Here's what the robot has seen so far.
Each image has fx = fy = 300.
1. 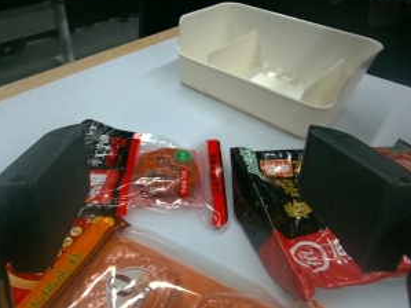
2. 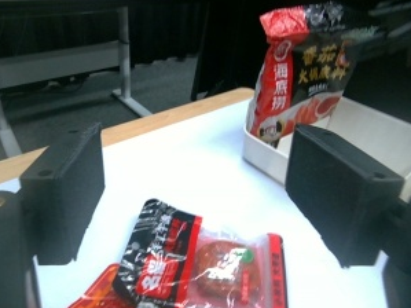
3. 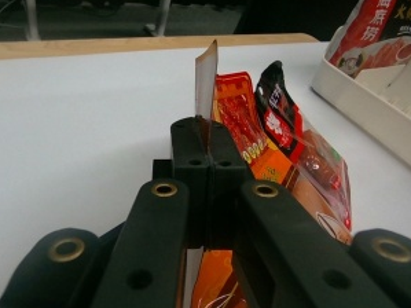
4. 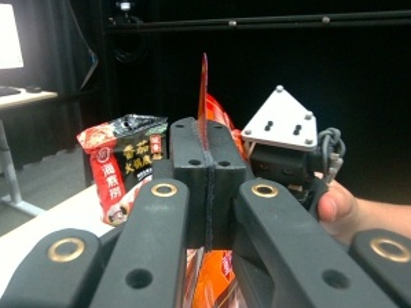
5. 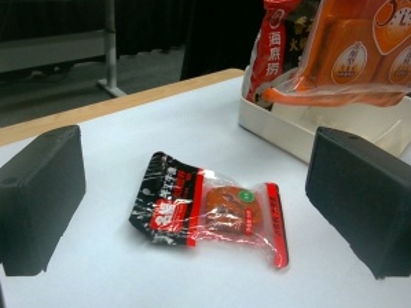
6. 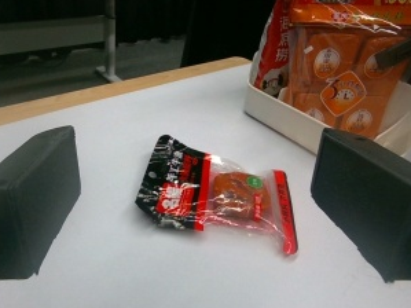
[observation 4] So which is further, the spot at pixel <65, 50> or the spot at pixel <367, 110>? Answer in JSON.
{"answer": "spot at pixel <65, 50>"}
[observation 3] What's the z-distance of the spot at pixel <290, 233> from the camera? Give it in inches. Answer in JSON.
{"answer_in": 2.5}
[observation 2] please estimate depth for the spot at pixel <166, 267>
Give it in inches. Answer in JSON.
{"answer_in": 11.0}
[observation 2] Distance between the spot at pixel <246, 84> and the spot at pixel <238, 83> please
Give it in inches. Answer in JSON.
{"answer_in": 1.7}
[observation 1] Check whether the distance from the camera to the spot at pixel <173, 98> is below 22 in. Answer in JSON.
{"answer": true}
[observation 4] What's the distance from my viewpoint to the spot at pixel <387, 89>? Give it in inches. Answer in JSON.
{"answer_in": 34.7}
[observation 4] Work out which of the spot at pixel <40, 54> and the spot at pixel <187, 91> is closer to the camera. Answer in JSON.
{"answer": "spot at pixel <187, 91>"}
